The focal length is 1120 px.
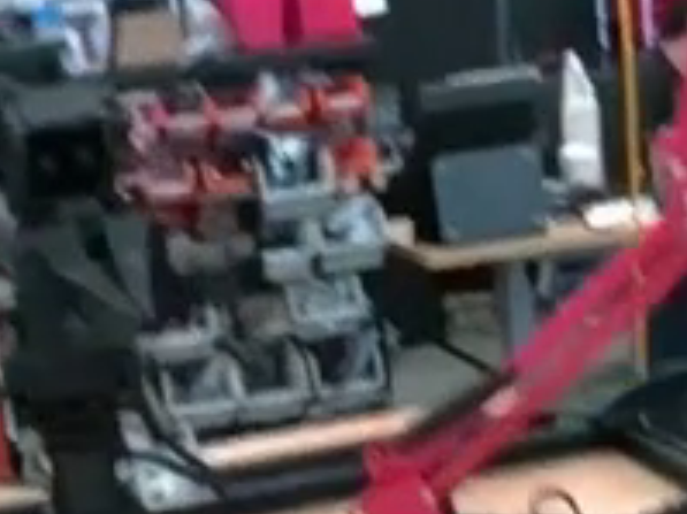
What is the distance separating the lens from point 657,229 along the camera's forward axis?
469 mm

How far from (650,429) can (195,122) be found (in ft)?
4.983

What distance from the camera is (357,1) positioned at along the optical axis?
90.30 inches

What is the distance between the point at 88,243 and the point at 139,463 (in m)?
0.259

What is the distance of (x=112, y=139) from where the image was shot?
538 mm

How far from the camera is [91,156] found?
537 millimetres

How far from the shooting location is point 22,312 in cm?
51.4

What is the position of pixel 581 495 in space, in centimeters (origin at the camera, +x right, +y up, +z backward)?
(14.4, -14.6, -68.3)

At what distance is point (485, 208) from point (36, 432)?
1646 millimetres

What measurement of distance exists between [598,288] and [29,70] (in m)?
0.305

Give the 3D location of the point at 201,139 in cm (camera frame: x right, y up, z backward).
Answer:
(-27.3, 21.9, -215.2)

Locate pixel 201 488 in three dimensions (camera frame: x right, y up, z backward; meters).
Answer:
(-0.094, -0.152, -0.722)

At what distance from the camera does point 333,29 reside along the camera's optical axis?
224.0 cm

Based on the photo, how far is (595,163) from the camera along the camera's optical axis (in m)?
2.601

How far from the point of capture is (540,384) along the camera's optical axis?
49.6 cm

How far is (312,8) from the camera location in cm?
223.1
